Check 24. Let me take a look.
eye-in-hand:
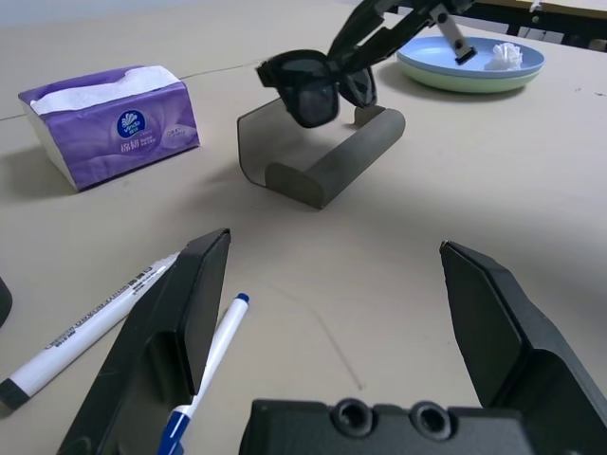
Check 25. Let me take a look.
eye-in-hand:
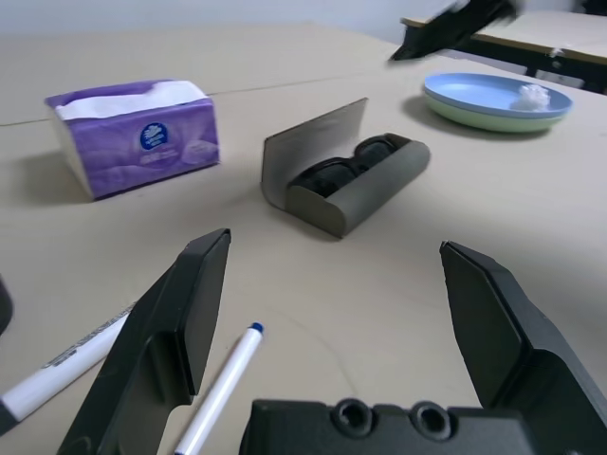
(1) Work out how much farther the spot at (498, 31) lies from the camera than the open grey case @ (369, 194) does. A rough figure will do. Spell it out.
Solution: Seventy centimetres
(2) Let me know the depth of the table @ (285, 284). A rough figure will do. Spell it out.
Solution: Twenty-five centimetres
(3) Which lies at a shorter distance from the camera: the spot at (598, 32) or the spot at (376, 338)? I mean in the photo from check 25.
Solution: The spot at (376, 338)
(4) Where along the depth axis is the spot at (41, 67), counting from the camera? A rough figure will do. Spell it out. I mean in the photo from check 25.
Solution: Sixty-one centimetres
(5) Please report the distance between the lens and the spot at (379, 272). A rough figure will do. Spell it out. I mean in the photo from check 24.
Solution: Twenty-five centimetres
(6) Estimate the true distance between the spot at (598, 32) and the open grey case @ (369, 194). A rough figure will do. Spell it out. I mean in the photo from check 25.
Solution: One hundred fifteen centimetres
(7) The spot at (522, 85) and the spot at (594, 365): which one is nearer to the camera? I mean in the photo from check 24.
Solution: The spot at (594, 365)
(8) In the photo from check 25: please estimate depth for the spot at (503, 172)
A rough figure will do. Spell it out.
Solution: Thirty-eight centimetres
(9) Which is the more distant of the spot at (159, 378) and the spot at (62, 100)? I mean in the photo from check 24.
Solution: The spot at (62, 100)
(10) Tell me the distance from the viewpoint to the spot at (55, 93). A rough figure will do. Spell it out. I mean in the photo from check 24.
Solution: Thirty-one centimetres
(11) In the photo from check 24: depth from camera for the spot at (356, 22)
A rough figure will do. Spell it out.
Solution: Twenty-six centimetres
